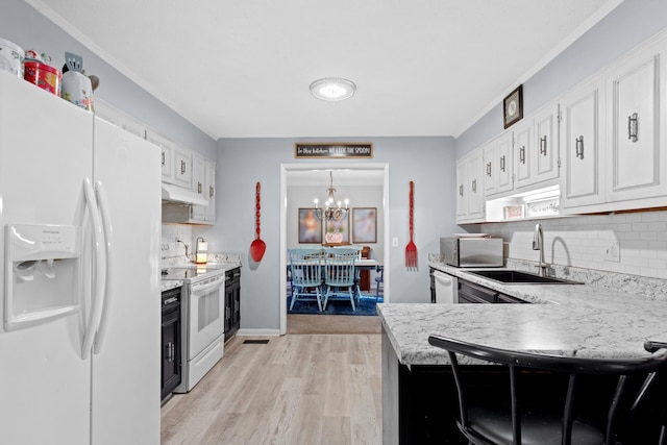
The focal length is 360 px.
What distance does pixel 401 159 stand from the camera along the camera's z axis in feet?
14.0

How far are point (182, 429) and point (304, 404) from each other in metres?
0.79

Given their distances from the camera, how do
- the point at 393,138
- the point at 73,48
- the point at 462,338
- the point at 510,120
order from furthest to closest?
the point at 393,138 > the point at 510,120 > the point at 73,48 > the point at 462,338

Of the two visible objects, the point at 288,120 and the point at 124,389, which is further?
the point at 288,120

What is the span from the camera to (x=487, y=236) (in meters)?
3.58

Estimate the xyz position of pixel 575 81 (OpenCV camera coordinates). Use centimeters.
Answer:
(144, -83, 211)

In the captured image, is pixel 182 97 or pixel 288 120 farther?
pixel 288 120

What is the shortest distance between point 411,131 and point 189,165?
2.45m

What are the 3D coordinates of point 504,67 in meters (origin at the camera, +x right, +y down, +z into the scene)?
(1.22, -1.10, 2.52)

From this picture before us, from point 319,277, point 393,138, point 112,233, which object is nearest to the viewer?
point 112,233

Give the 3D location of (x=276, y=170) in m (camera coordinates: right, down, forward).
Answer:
(-0.69, -0.63, 4.31)

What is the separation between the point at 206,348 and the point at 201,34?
2.39 meters

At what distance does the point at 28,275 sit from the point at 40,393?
350 millimetres

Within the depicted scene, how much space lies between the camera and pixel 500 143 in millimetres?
3066

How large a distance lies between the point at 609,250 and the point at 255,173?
11.4 feet

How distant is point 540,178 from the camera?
2.43 metres

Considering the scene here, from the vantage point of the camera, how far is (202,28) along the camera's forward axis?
2043mm

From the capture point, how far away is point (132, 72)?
257 cm

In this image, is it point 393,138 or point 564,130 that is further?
point 393,138

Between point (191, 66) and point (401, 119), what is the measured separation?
2.05 m

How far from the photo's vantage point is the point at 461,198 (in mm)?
4062

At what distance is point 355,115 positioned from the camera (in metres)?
3.51

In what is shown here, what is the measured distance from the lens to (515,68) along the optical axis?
2533 millimetres
